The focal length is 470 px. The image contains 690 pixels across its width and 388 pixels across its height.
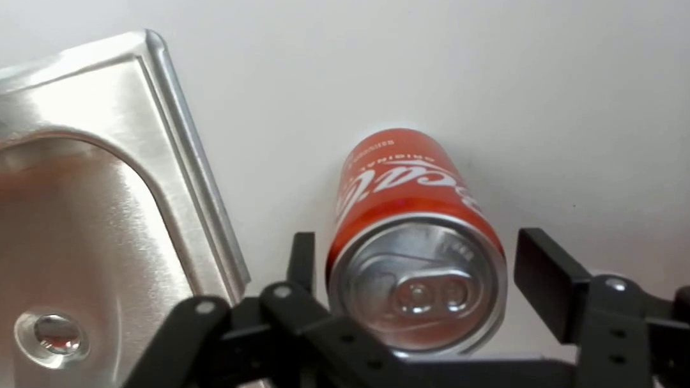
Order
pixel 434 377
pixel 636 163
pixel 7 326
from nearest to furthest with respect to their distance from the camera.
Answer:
pixel 434 377 → pixel 636 163 → pixel 7 326

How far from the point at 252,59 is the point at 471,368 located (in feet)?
0.572

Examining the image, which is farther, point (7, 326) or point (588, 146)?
point (7, 326)

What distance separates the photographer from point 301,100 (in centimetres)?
22.7

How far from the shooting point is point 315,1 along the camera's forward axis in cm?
21.2

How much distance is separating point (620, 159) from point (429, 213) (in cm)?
14.8

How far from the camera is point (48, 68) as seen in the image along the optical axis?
0.723ft

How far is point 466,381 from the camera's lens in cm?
9.1

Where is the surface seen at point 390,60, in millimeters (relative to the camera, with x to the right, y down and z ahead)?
(21, -62, 221)

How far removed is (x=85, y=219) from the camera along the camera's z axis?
0.254 m

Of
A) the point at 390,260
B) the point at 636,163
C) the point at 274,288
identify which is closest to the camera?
the point at 274,288

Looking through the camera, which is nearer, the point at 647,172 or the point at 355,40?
the point at 355,40

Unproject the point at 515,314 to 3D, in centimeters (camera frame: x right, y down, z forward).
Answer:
(9.7, 6.8, 26.8)

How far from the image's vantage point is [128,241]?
0.258 meters

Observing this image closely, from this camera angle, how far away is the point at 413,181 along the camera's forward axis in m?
0.156

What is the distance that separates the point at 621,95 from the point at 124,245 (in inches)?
10.47

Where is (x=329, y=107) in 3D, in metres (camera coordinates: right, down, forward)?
(-0.008, -0.042, 0.228)

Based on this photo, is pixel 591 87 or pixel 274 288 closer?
pixel 274 288

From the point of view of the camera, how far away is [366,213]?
0.148 meters

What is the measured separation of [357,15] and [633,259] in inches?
7.56

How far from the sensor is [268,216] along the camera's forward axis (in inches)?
9.79

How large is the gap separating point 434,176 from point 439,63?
0.260 feet

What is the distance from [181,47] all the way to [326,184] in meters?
0.095
